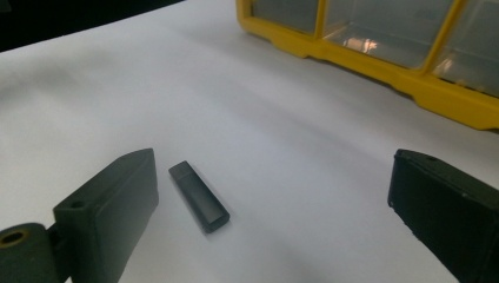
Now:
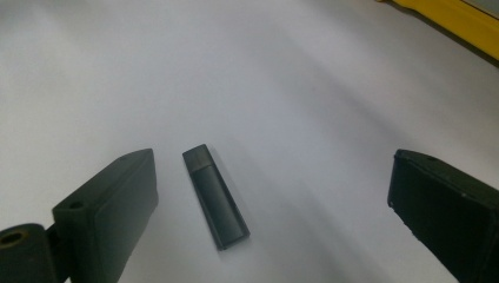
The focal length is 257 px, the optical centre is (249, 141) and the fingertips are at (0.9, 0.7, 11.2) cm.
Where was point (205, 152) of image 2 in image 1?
[186, 165]
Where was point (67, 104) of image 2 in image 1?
[64, 152]
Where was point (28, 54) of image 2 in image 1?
[26, 122]
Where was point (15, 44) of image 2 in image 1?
[14, 116]
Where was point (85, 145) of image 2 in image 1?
[83, 179]
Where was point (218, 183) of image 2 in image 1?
[199, 184]
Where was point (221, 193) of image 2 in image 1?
[203, 190]
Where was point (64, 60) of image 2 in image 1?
[58, 122]
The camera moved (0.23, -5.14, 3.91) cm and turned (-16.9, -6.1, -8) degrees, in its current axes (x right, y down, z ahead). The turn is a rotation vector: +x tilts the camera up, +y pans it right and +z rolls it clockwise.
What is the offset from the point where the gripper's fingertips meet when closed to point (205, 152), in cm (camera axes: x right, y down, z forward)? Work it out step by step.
Match in image 1: (186, 165)
Lens distortion: small
Corrected for the turn = (186, 165) rotated by (16.9, 6.1, 8) degrees = (216, 82)
Disparity in y = 82 - 152 = -70 px
Pixels from centre = 82 - 141 = -59 px
Depth = (focal length * move down - pixels from centre * move ahead) / disparity = (257 * (-5.14) - (-59) * 3.91) / (-70) = (-1320.98 - (-230.69)) / (-70) = -1090.29 / (-70) = 15.6 cm
Right of the camera = (x - centre x) * depth / focal length = (205 - 249) * 15.6 / 257 = -2.7 cm
Down from the camera = (y - centre y) * depth / focal length = (152 - 141) * 15.6 / 257 = 0.7 cm
Offset = (right, down, depth) - fingertips = (-2.7, 0.7, 15.6) - (0.9, 0.7, 11.2) = (-3.6, 0.0, 4.4) cm
Would closing now pinch that exact spot? no
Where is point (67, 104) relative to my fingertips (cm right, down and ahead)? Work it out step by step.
Match in image 1: (64, 152)
Lens distortion: small
Corrected for the turn = (64, 152) rotated by (16.9, 6.1, 8) degrees = (101, 53)
Disparity in y = 53 - 104 = -51 px
Pixels from centre = 53 - 141 = -88 px
Depth = (focal length * move down - pixels from centre * move ahead) / disparity = (257 * (-5.14) - (-88) * 3.91) / (-51) = (-1320.98 - (-344.08)) / (-51) = -976.9 / (-51) = 19.2 cm
Right of the camera = (x - centre x) * depth / focal length = (67 - 249) * 19.2 / 257 = -13.6 cm
Down from the camera = (y - centre y) * depth / focal length = (104 - 141) * 19.2 / 257 = -2.8 cm
Offset = (right, down, depth) - fingertips = (-13.6, -2.8, 19.2) - (0.9, 0.7, 11.2) = (-14.5, -3.5, 8.0) cm
Would closing now pinch that exact spot? no
